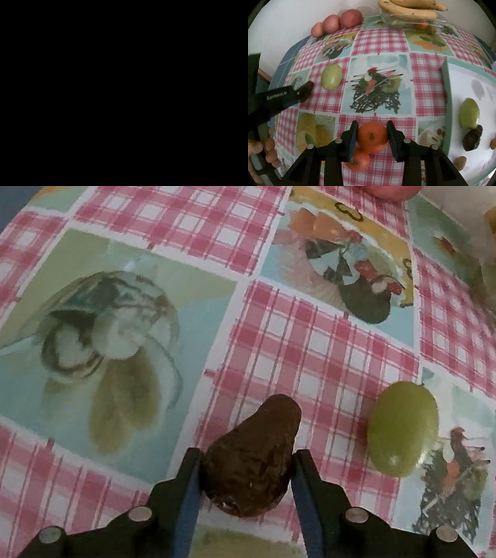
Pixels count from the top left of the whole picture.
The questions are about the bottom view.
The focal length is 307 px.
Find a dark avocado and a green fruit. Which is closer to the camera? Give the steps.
Dark avocado: pixel (251, 464), depth ≈ 10.0 cm
Green fruit: pixel (402, 428), depth ≈ 13.3 cm
Compare the depths: 10.0 < 13.3
Closer to the camera: dark avocado
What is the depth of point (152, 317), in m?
0.152
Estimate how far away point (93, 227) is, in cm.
15.9
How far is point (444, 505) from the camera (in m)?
0.165
